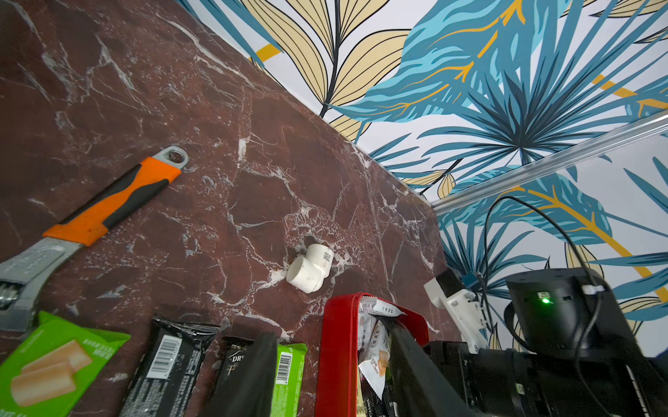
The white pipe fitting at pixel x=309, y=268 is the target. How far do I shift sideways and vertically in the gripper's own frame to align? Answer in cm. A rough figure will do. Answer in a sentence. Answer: To line the gripper up with the white pipe fitting at pixel x=309, y=268 in its own frame, it should move 3 cm to the left and 10 cm down.
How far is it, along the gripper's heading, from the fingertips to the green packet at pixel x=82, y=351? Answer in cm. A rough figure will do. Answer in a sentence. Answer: The remaining forward travel before the fingers are even with the green packet at pixel x=82, y=351 is 4 cm.
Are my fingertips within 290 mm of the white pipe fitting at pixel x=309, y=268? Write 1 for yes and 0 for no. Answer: 1
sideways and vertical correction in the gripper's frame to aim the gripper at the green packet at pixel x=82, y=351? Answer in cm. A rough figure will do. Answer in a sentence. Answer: To center the green packet at pixel x=82, y=351 on the tool axis, the gripper moves 17 cm to the left and 6 cm down.
